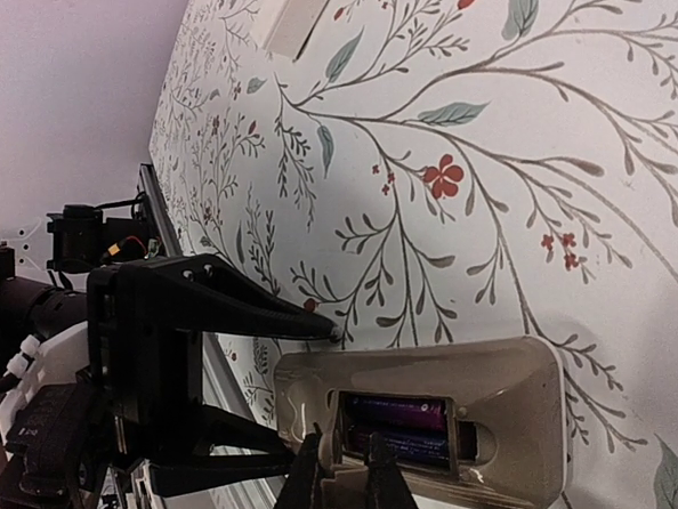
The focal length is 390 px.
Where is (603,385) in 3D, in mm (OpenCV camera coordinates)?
(67, 33, 79)

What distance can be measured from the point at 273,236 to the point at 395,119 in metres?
0.10

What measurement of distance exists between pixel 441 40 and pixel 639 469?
14.8 cm

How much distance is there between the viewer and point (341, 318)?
0.16 metres

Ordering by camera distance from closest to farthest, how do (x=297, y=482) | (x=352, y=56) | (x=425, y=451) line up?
(x=297, y=482)
(x=425, y=451)
(x=352, y=56)

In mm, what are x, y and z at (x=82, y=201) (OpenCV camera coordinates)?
(-486, -99, 625)

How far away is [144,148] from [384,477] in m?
0.71

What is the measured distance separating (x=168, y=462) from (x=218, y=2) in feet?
1.40

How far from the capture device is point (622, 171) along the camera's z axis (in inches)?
3.04

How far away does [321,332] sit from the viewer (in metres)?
0.16

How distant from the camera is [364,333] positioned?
0.15 metres

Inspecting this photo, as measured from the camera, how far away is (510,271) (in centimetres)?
10.4

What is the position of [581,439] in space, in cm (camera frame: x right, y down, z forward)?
(6.4, 4.9, 8.1)

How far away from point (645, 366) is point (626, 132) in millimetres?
58

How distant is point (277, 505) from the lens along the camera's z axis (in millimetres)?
63

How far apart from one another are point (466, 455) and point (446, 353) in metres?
0.03

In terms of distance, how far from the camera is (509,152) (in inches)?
4.09

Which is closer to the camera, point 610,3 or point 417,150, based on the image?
point 610,3

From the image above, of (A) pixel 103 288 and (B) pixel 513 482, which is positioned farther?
(A) pixel 103 288

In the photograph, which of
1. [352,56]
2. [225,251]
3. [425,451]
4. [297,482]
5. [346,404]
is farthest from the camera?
[225,251]

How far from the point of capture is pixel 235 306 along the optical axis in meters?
0.14

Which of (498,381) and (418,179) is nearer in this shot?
(498,381)

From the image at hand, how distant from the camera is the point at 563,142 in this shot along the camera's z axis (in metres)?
0.09
